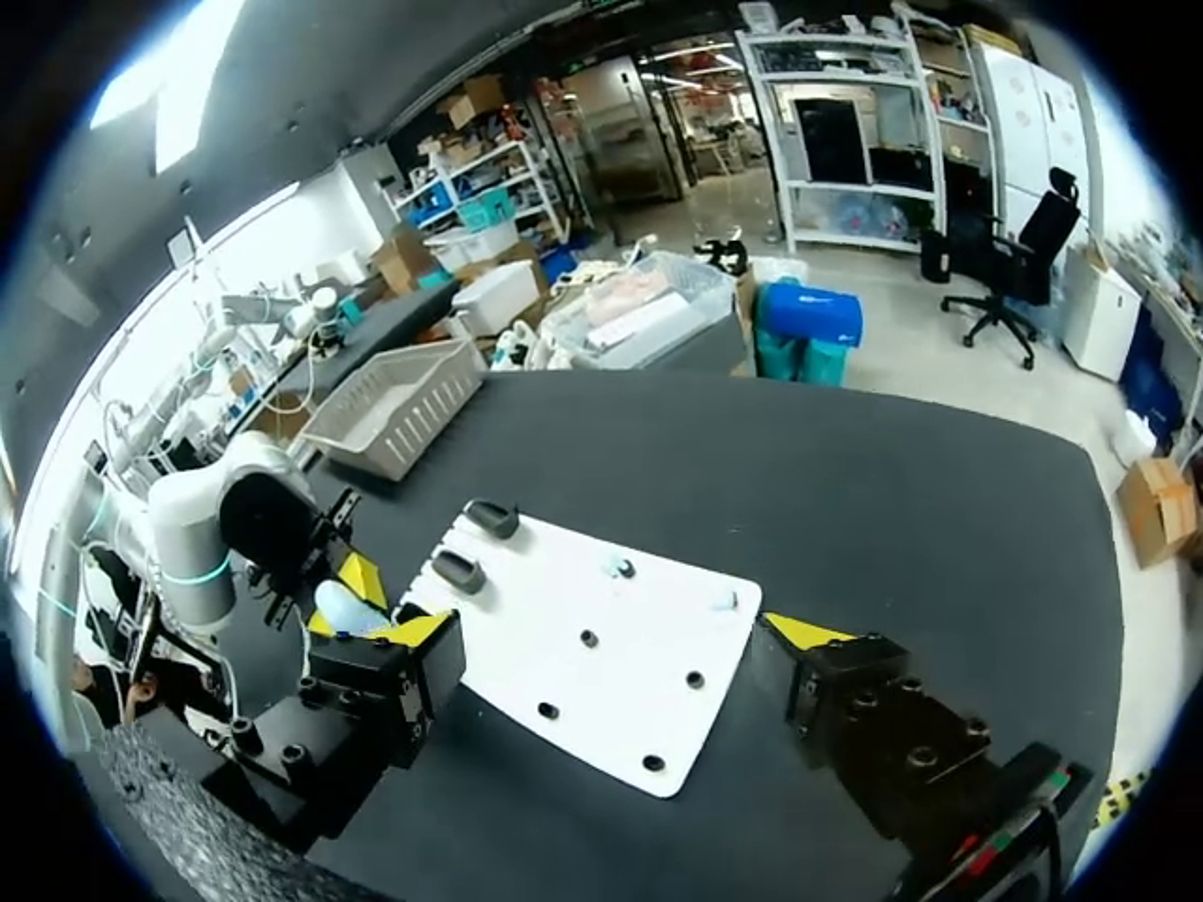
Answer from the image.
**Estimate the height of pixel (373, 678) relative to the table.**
About 0.215 m

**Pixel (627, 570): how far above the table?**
About 0.019 m

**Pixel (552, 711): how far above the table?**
About 0.017 m

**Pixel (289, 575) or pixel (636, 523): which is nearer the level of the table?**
Pixel (636, 523)

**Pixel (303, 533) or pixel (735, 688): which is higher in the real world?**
Pixel (303, 533)

